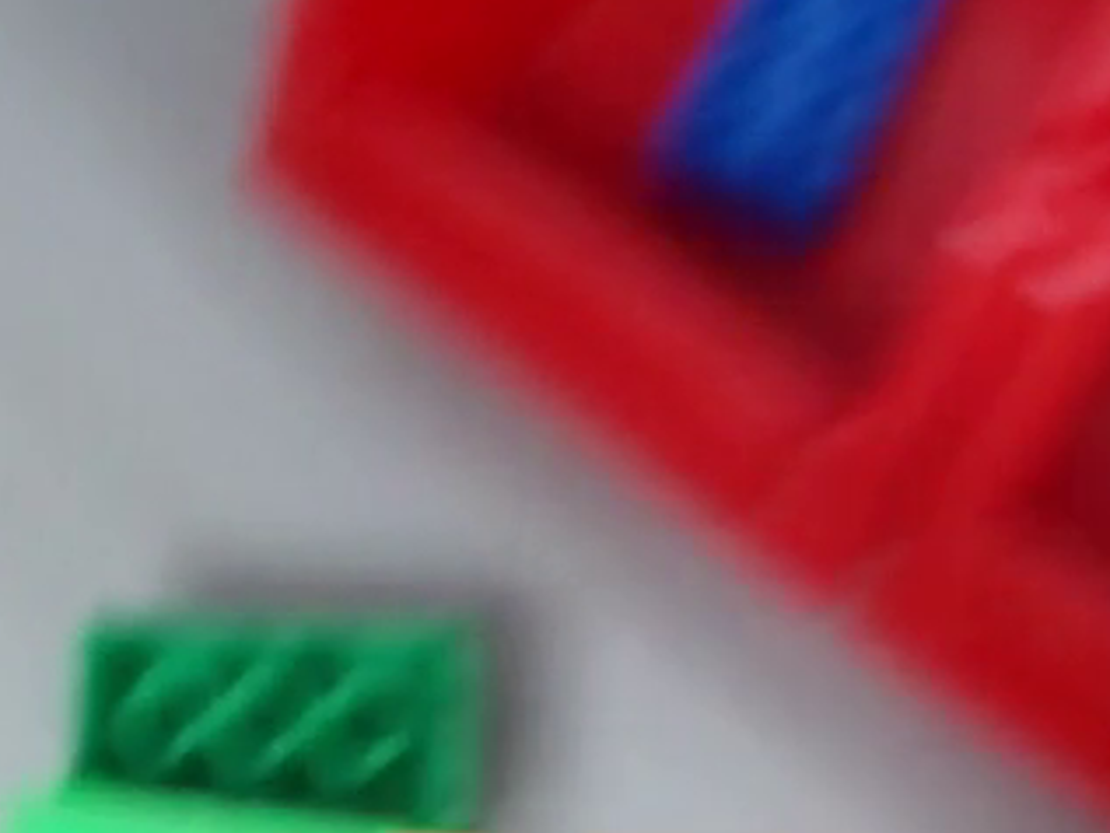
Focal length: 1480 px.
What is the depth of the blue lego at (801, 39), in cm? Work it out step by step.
Physical size ≈ 3.3 cm
Edges: (731, 4), (900, 88)
Size in pixels = √((900 − 731)² + (88 − 4)²) = 189 px
Distance = focal length × physical size / size in pixels = 1480 × 3.3 / 189 = 25.8 cm
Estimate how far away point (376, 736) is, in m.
0.214
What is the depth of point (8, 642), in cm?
24.3
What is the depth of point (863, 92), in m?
0.245
